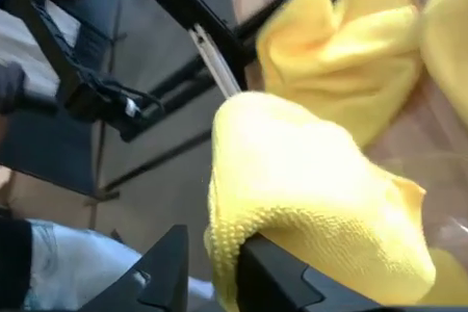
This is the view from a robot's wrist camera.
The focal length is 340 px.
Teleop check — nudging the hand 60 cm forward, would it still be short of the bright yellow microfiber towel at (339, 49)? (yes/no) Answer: no
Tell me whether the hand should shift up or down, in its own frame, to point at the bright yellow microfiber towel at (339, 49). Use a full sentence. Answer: To aim directly at the bright yellow microfiber towel at (339, 49), the end effector must shift, in its own frame, up.
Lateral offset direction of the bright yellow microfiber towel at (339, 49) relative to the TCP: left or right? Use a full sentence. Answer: To grasp the bright yellow microfiber towel at (339, 49), the jaws have to slide right.
